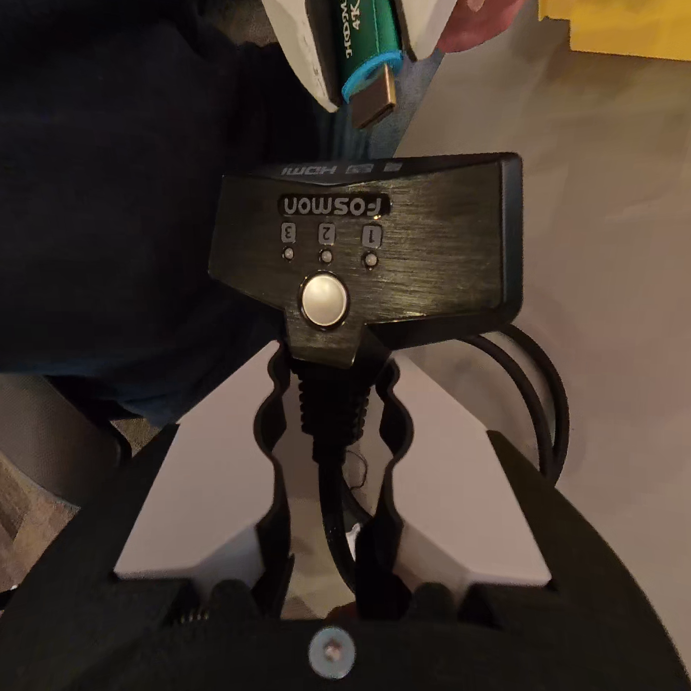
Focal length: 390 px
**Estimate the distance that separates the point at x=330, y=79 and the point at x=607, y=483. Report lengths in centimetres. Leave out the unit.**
24.5

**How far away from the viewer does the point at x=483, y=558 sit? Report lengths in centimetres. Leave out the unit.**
6.3

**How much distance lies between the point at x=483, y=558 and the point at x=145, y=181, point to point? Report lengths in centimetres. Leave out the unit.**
29.1

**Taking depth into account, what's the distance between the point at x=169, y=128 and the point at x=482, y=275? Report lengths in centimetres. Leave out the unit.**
26.4

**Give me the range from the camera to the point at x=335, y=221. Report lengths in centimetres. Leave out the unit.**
11.7

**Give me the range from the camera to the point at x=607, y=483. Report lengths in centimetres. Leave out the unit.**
22.5

